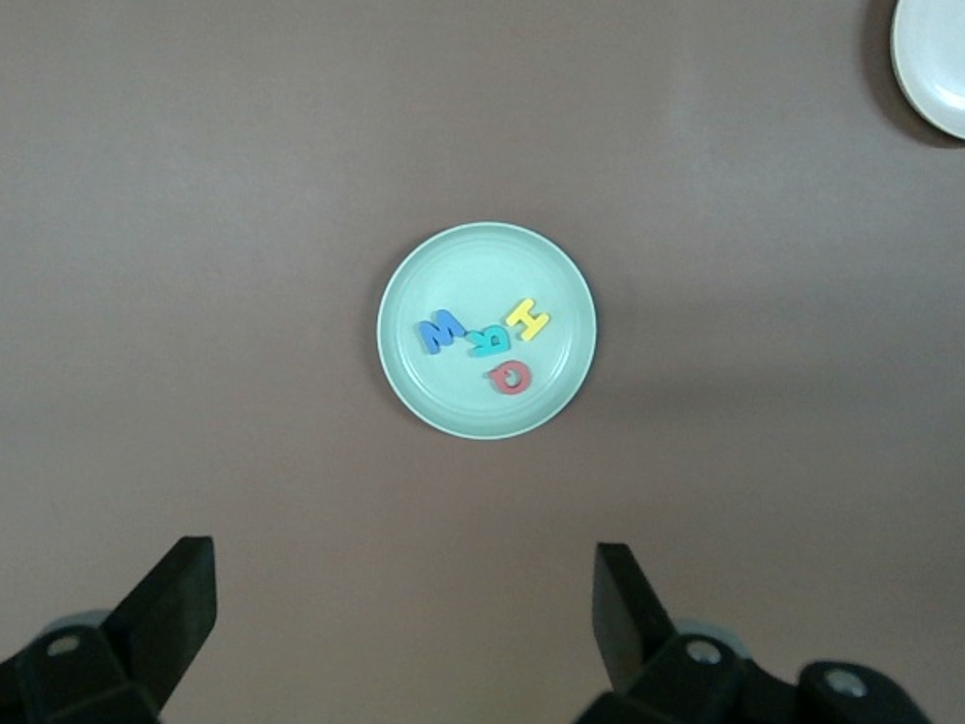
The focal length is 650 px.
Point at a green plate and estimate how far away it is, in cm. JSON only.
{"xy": [486, 408], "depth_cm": 61.8}
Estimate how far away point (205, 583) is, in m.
0.146
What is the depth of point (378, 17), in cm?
57.5
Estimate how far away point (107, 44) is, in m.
0.570
